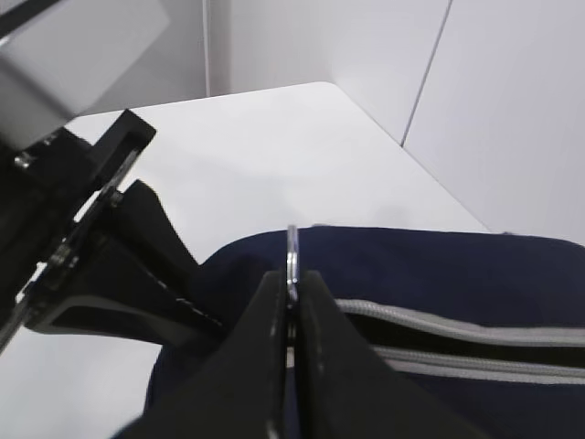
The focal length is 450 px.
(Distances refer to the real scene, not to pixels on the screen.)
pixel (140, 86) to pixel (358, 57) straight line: 69 cm
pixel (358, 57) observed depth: 68 cm
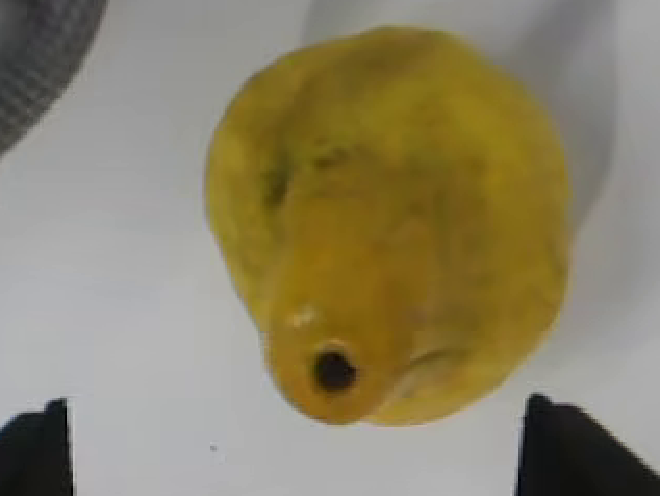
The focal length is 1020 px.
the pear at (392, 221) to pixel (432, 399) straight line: 4 cm
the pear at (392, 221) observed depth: 16 cm
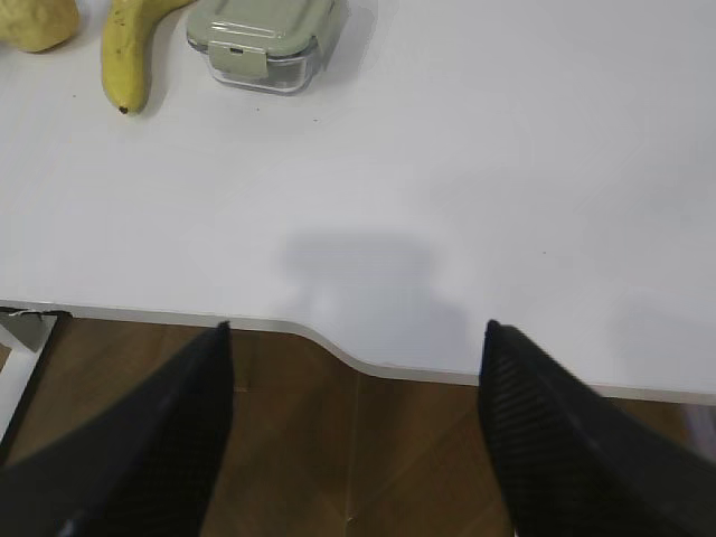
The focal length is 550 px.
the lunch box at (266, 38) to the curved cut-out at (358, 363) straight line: 25 cm
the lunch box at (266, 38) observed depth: 41 cm
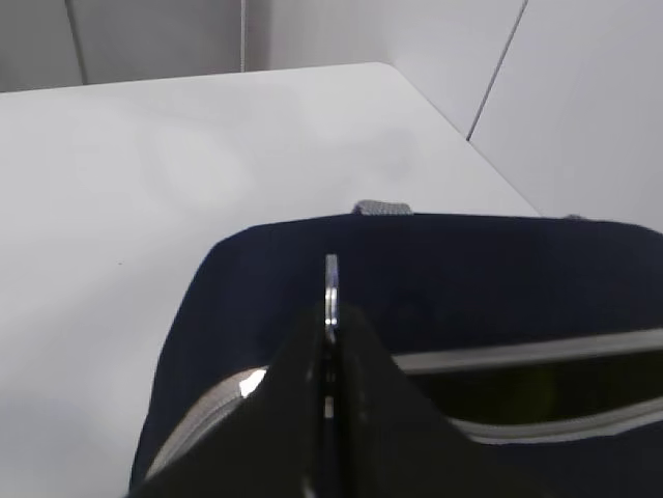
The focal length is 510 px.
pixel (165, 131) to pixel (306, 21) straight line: 47 cm
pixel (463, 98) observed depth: 63 cm
